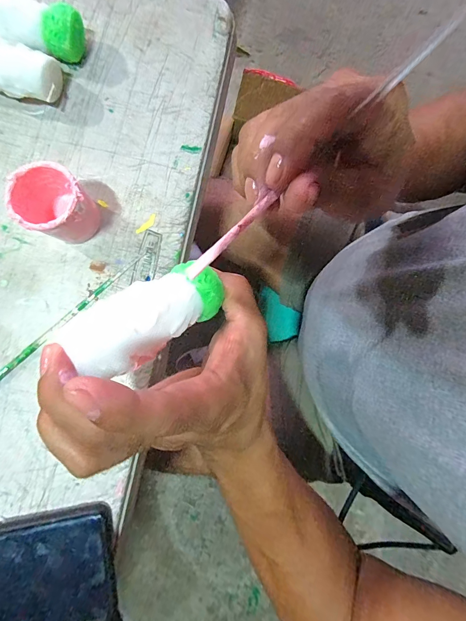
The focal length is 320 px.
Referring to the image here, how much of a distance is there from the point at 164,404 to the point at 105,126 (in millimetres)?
265

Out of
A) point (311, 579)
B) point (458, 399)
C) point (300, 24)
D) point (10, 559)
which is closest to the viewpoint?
point (458, 399)

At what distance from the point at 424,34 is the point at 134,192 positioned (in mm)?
1484

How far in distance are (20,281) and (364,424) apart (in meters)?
0.324

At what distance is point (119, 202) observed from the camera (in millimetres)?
276

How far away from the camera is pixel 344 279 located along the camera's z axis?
36.5 centimetres

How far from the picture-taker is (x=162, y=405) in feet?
0.477

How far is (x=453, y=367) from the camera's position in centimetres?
23.4

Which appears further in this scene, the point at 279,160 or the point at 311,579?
the point at 311,579

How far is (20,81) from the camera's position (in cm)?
23.8

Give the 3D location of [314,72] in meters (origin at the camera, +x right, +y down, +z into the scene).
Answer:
(0.292, -0.867, 1.066)

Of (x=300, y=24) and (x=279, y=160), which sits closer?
(x=279, y=160)

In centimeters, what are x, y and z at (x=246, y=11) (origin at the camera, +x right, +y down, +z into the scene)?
(5.1, -108.1, 101.2)

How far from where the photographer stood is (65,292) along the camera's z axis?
272 millimetres

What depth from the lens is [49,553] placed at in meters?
0.266

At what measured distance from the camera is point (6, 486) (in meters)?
0.274

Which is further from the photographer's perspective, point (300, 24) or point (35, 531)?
point (300, 24)

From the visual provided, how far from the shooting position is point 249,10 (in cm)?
101.6

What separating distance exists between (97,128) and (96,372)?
0.780 ft

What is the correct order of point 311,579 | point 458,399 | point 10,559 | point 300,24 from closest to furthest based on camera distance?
point 458,399 → point 10,559 → point 311,579 → point 300,24

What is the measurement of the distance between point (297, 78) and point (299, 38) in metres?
0.154

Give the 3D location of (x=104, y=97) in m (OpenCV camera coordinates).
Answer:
(-0.124, -0.206, 0.272)

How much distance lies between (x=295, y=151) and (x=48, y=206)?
0.210m
